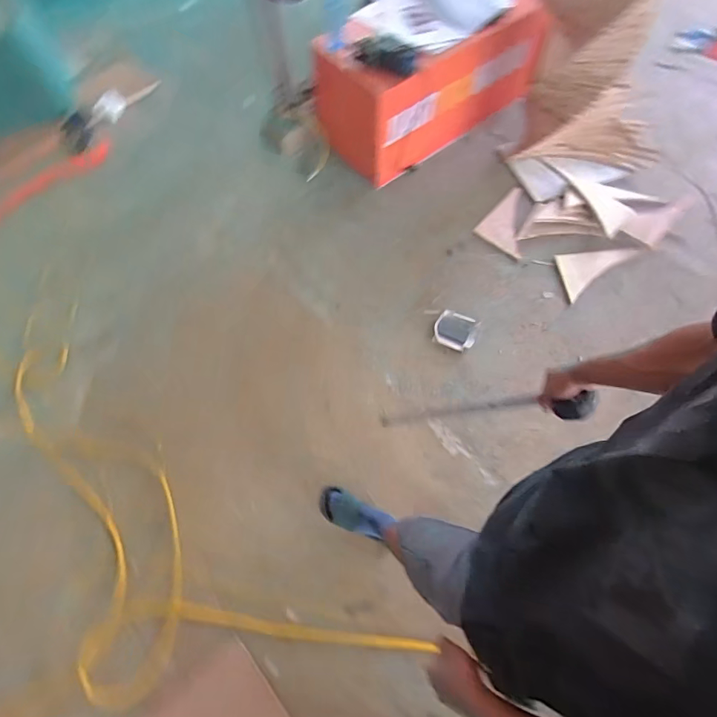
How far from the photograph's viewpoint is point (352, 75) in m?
1.578

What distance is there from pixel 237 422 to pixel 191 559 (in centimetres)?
46.0

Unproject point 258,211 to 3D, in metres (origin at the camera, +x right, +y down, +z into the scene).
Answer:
(-0.409, -0.601, 1.730)

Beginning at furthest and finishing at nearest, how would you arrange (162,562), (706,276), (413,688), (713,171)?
(713,171), (706,276), (162,562), (413,688)

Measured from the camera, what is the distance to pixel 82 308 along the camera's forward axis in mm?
1683

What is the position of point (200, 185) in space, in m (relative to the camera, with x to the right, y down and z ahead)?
(-0.752, -0.823, 2.002)

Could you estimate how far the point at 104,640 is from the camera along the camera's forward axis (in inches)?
46.70

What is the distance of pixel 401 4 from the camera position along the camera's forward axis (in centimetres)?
170.6

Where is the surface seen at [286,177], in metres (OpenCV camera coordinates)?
(-0.340, -0.863, 2.005)

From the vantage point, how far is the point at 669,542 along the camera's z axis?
269 mm

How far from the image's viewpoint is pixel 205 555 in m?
1.267

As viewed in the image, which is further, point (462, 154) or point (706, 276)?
point (462, 154)

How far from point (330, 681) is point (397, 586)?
31.0 cm

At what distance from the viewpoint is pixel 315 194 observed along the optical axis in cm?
203.5

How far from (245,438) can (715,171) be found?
7.344ft

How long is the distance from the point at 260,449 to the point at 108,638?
661 millimetres

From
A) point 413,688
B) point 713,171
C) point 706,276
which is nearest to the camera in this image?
point 413,688

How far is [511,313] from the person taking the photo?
1649 millimetres

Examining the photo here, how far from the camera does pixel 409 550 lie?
2.620 feet

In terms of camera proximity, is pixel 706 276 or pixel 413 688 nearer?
pixel 413 688

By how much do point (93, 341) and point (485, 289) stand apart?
1.576m

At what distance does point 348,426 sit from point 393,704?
805 mm

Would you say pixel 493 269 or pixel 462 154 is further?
pixel 462 154
